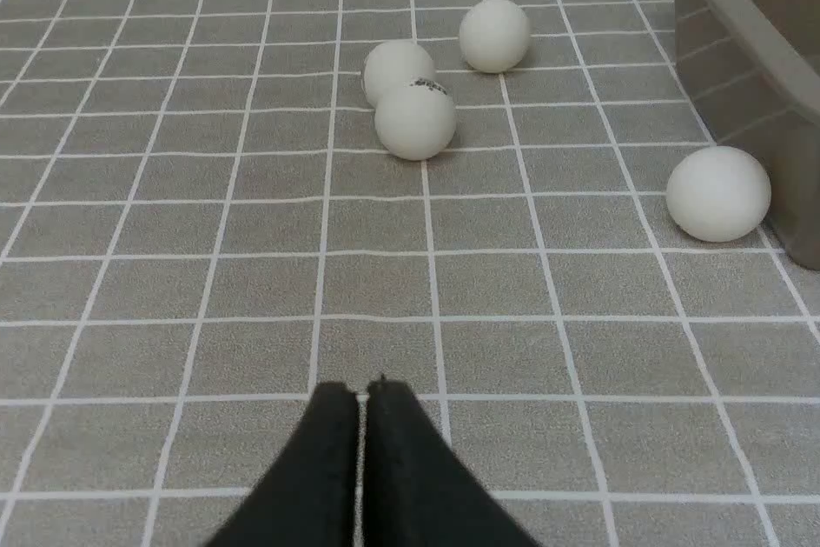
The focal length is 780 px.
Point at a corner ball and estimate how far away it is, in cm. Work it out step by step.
Pixel: (717, 193)
Edges: (718, 145), (718, 243)
Apparent size = 243 − 145 = 98 px
Real size ≈ 4.2 cm
Depth = focal length × real size / apparent size = 780 × 4.2 / 98 = 33.4 cm
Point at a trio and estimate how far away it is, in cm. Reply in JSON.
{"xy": [415, 119], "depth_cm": 38.8}
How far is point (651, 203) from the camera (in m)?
0.372
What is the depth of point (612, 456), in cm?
27.0
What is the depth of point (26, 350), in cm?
30.7
